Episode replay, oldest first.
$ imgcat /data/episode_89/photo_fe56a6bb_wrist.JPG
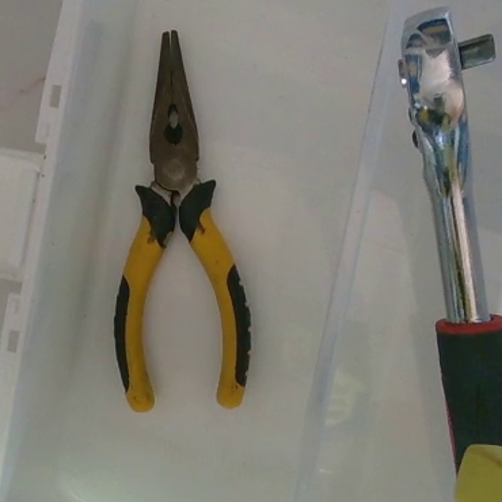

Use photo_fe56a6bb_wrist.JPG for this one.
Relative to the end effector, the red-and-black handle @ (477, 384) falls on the right.
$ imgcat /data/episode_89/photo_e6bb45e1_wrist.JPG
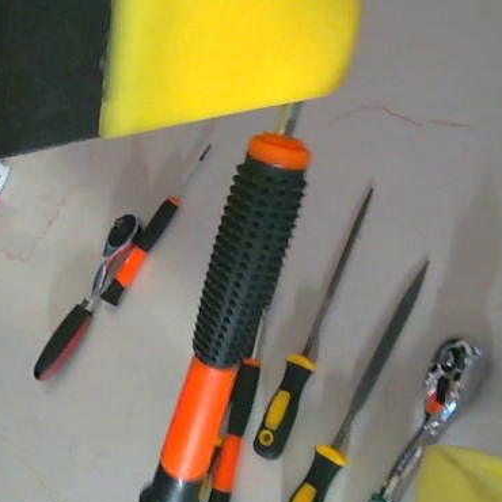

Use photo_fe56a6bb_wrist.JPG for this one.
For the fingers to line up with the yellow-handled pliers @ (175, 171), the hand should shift 7 millimetres to the left.
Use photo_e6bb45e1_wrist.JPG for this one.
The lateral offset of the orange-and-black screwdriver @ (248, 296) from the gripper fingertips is 10 millimetres to the right.
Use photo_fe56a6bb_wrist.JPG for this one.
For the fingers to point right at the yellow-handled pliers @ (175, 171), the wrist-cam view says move up.
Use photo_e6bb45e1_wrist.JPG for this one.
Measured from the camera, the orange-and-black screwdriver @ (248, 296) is 97 millimetres away.
